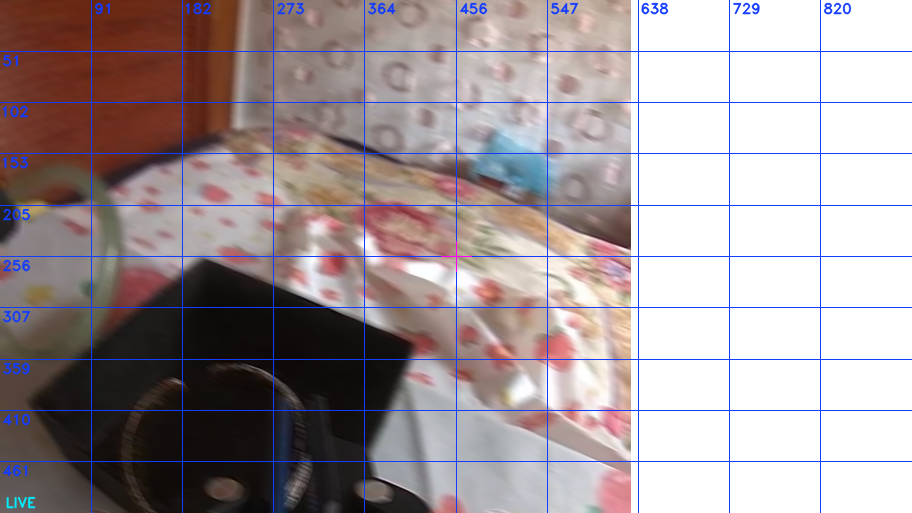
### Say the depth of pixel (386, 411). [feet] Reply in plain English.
The distance from the camera to pixel (386, 411) is 0.5 ft.

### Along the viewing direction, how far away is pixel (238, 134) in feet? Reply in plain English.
The range from the camera to pixel (238, 134) is 4.2 ft.

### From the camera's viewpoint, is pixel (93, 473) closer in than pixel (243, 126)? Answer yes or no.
yes

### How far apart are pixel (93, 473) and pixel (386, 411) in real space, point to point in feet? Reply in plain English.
Taking depth into account, pixel (93, 473) and pixel (386, 411) are 0.4 ft apart.

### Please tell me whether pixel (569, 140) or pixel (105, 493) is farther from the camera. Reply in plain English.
As for pixel (569, 140) and pixel (105, 493), the farther away is pixel (569, 140).

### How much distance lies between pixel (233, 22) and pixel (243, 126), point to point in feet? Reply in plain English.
The Euclidean distance from pixel (233, 22) to pixel (243, 126) measures 2.0 ft.

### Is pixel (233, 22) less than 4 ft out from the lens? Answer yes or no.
no

